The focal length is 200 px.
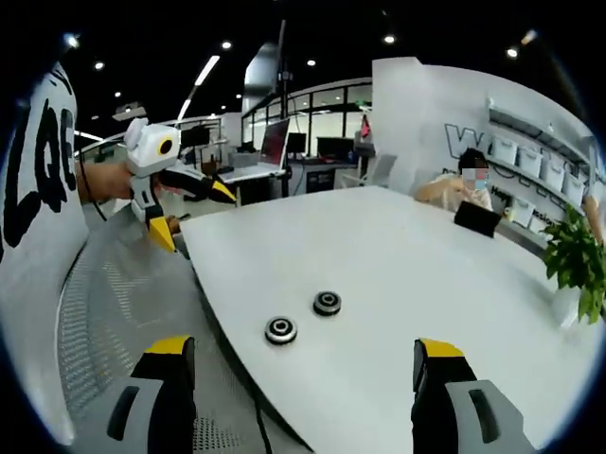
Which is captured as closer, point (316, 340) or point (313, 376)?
point (313, 376)

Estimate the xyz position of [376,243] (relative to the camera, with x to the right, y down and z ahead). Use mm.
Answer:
(189, 8, 509)

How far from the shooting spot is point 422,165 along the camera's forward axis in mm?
1946

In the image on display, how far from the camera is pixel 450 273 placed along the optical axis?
393 millimetres

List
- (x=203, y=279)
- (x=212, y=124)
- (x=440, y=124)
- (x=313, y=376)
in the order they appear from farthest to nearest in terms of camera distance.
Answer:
(x=212, y=124) → (x=440, y=124) → (x=203, y=279) → (x=313, y=376)

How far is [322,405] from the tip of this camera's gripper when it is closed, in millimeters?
126

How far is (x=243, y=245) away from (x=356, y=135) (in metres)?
2.453

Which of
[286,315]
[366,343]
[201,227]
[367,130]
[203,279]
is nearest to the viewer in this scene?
[366,343]

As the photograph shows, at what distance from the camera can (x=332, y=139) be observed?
2861 mm

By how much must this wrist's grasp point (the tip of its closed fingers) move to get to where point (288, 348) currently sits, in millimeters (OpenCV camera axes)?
(-26, 79, 108)

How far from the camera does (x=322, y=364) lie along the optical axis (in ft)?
0.702

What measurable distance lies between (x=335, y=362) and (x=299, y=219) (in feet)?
1.516

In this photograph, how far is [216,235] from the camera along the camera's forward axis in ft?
1.632

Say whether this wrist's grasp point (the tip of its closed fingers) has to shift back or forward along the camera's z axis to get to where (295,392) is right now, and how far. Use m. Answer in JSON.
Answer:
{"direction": "forward", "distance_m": 0.054}

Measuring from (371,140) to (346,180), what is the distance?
79.7 cm

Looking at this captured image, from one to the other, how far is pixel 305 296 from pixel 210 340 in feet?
0.554

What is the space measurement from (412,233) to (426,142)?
78.71 inches

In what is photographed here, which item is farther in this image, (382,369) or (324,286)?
(324,286)

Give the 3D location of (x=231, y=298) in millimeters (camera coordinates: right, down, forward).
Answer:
(-122, 96, 307)

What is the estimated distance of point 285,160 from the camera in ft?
2.808

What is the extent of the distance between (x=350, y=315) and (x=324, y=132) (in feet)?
12.185

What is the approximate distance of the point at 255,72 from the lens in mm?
655

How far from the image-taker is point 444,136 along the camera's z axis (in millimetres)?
1674

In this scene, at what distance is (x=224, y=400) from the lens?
0.505 ft

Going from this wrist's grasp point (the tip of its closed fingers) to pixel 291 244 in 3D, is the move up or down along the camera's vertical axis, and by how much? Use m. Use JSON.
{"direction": "up", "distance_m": 0.052}

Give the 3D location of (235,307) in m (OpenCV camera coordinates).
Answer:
(-0.109, 0.106, 0.289)

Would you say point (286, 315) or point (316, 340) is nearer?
point (316, 340)
